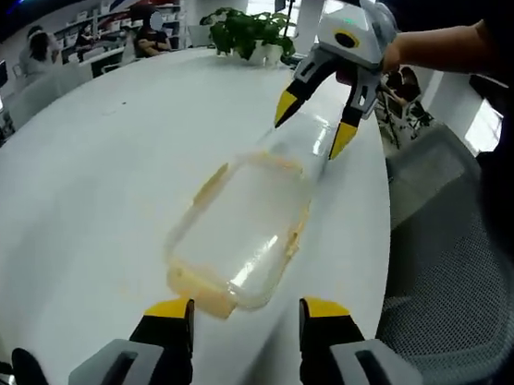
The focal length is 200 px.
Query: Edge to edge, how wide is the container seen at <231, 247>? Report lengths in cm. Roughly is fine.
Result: approximately 12 cm
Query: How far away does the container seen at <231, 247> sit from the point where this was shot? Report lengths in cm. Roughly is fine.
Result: approximately 18 cm
